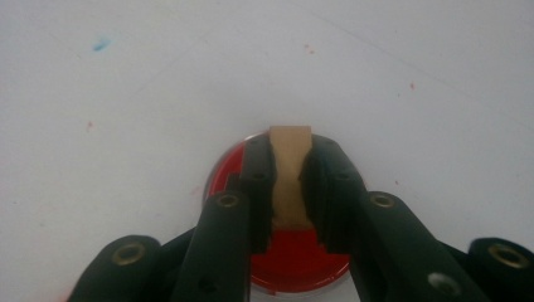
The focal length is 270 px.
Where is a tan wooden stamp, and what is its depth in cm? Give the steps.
Pixel: (290, 173)
Opposite edges: (290, 126), (291, 229)
Size in pixels = sqrt((291 - 290)**2 + (229 - 126)**2) = 103 px
Actual size ~ 3.8 cm
Depth = focal length * actual size / size in pixels = 270 * 3.8 / 103 = 10.0 cm
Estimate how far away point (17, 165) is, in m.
0.140
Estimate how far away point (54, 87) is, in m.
0.161
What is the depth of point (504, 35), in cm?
20.6
